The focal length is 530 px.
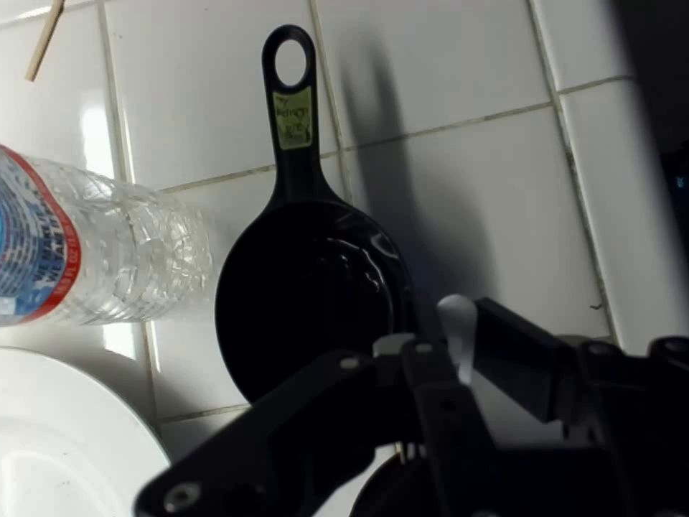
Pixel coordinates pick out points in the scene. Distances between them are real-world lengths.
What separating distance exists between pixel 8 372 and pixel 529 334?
0.236 meters

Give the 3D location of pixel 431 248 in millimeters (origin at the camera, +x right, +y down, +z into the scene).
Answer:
(41, -5, 246)

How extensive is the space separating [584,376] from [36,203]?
0.488 ft

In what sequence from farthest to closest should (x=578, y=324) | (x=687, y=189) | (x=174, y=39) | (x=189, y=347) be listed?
1. (x=687, y=189)
2. (x=174, y=39)
3. (x=189, y=347)
4. (x=578, y=324)

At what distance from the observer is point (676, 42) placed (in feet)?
3.662

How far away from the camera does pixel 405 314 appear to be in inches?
8.55

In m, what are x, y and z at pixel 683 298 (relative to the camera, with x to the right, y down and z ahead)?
(0.149, 0.018, 0.227)

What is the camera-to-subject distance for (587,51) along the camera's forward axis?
0.807 ft

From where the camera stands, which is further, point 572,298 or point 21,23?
point 21,23

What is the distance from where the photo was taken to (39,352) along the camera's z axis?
270mm

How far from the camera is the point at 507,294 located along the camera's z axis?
0.781 ft

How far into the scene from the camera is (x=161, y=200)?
0.799ft

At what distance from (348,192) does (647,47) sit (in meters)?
1.174

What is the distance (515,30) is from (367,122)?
8.4cm

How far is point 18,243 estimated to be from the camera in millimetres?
139

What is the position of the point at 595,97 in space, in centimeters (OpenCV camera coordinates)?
(11.7, -7.5, 24.3)

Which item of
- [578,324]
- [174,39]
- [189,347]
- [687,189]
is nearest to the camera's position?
[578,324]

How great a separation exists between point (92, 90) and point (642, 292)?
29.0 cm

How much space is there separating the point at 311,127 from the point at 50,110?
158 mm

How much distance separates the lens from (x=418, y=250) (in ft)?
0.810

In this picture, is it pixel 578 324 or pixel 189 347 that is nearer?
pixel 578 324

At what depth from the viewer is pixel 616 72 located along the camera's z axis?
0.796 ft
